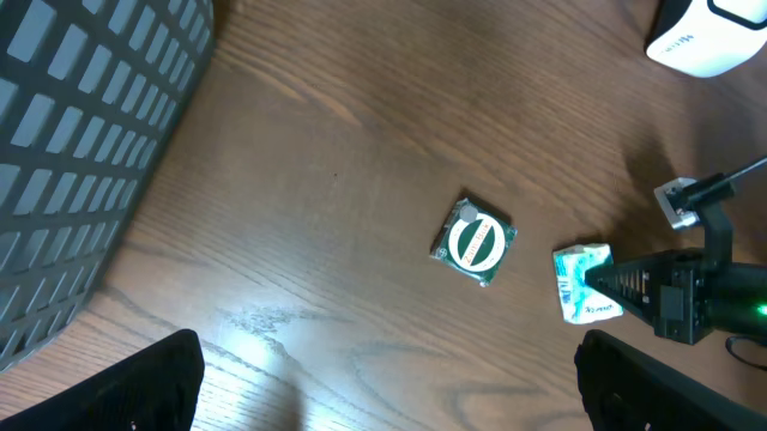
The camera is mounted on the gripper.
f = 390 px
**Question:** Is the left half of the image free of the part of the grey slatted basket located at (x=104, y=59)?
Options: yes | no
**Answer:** no

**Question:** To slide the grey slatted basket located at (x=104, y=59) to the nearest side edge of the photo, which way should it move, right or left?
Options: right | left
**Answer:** left

